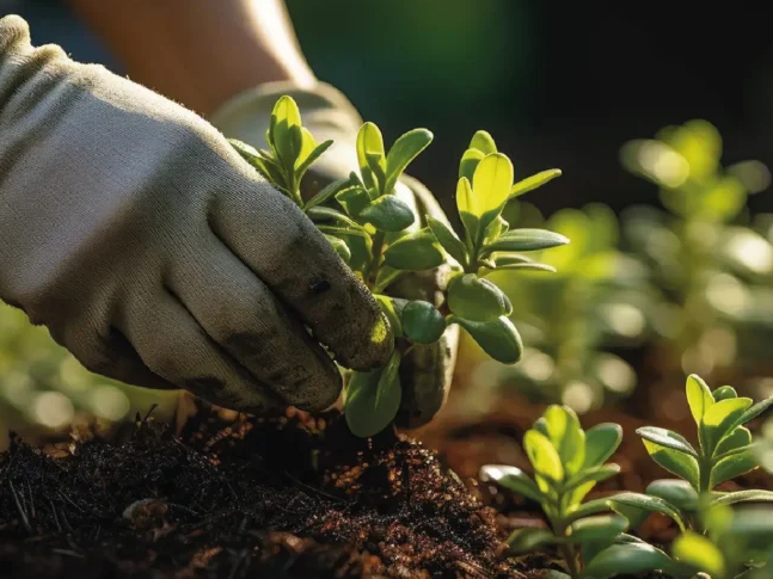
> Am I right that the surface at column 717, row 359 is closer to the camera than the surface at column 256, row 284, or not? Answer yes or no.
no
> Tell which is farther away: the surface at column 17, row 424 or the soil-stained glove at column 136, row 233.
the surface at column 17, row 424
> Quick one: depth of the small green plant at column 411, row 244? Roughly is fine. Write numbers in words.
fifty-two centimetres
> Looking at this photo, what's the depth of the surface at column 558, row 331? Roughly is fine. Write numbers in words.
seventy-six centimetres
> What distance separates the small green plant at column 411, row 244 from the soil-stained glove at column 136, row 233? Roughly is fine. Write numbers in words.
ten centimetres
